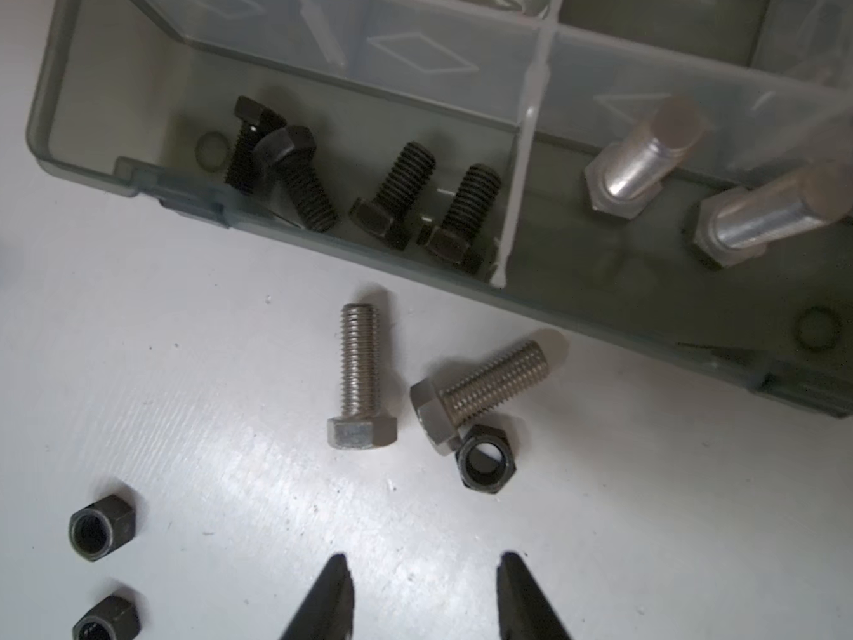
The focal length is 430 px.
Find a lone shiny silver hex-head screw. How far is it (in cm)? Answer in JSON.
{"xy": [362, 373], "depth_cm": 15.5}
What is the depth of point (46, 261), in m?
0.183
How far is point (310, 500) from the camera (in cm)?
17.3
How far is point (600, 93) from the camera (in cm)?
12.7
